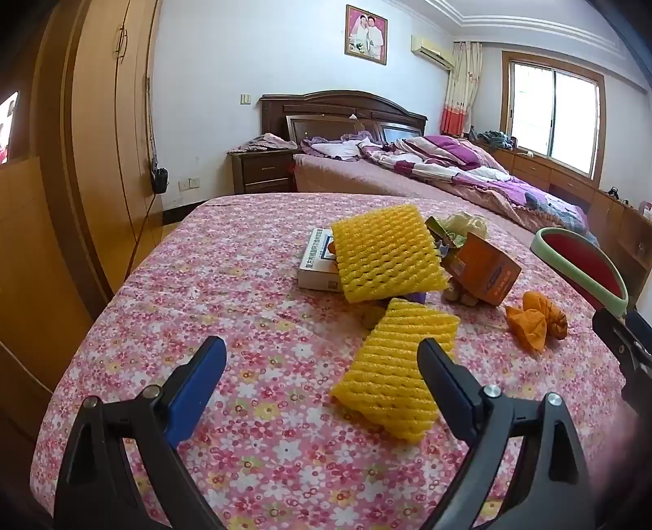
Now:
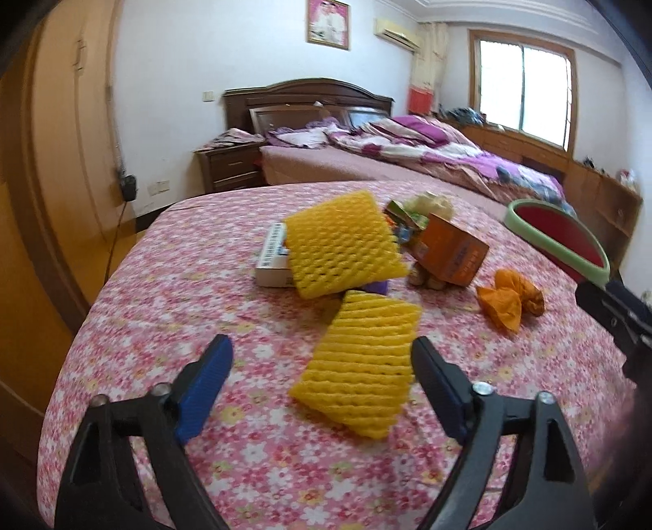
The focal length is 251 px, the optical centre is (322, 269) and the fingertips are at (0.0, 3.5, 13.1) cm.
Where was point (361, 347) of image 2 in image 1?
[404, 352]
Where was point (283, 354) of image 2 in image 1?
[323, 354]
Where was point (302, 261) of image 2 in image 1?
[350, 266]
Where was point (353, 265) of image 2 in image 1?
[399, 274]
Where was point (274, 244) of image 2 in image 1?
[316, 248]
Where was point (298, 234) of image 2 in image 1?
[347, 239]
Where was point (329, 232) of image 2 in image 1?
[376, 240]
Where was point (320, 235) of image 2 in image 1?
[368, 242]
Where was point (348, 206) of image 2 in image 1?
[395, 217]
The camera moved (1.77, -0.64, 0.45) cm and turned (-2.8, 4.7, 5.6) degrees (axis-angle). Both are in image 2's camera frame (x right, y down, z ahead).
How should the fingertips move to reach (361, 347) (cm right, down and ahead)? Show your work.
In image 1: (404, 352)
Lens distortion: too large to triangulate
Depth ≈ 12.9 cm
Right of the camera ≈ 2.1 cm
Down from the camera ≈ 4.2 cm
Offset = (right, down, depth) - fingertips = (2.1, 4.2, 12.9) - (0.0, 3.5, 13.1) = (2.1, 0.7, -0.2) cm
Is that point where the fingertips would close? maybe
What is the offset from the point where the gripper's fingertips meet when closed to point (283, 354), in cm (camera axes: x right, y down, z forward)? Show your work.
In image 1: (323, 354)
Lens distortion: too large to triangulate
Depth ≈ 15.5 cm
Right of the camera ≈ -2.6 cm
Down from the camera ≈ 5.5 cm
Offset = (right, down, depth) - fingertips = (-2.6, 5.5, 15.5) - (0.0, 3.5, 13.1) = (-2.6, 2.0, 2.4) cm
Is that point where the fingertips would close? no
